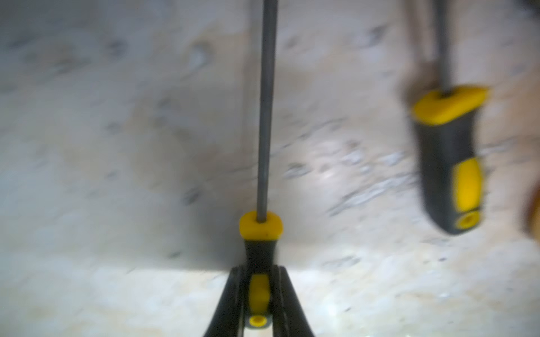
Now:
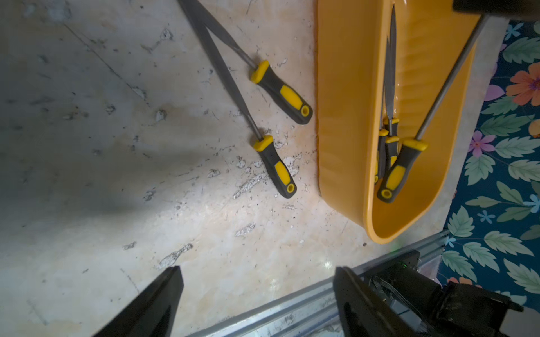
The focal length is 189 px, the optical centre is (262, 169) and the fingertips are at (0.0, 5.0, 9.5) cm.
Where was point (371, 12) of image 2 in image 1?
out of view
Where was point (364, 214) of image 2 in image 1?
out of view
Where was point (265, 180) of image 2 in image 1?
[400, 191]
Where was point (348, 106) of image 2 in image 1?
out of view
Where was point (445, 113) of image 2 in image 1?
out of view
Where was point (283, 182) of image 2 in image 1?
[456, 207]
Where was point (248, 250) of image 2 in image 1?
[340, 288]
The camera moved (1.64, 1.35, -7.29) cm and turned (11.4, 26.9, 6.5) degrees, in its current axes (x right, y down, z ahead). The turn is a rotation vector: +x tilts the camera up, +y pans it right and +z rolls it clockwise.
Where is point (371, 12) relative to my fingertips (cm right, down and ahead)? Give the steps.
Match in image 1: out of view, so can't triangulate
Depth by eye ≈ 11.8 cm
Right of the camera ≈ 6.8 cm
Down from the camera ≈ -9.2 cm
Offset = (right, down, depth) - fingertips = (6.8, -9.2, 11.8) - (0.0, 5.0, 9.5) = (6.8, -14.2, 2.3) cm
Would closing now pinch that exact spot? no
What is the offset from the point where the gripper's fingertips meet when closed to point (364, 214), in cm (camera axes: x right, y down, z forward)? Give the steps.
Match in image 1: out of view, so can't triangulate
Depth by eye ≈ 15.0 cm
Right of the camera ≈ 8.1 cm
Down from the camera ≈ 3.4 cm
Offset = (right, down, depth) - fingertips = (8.1, 3.4, 15.0) - (0.0, 5.0, 9.5) = (8.1, -1.6, 5.5) cm
Would closing now pinch that exact spot? no
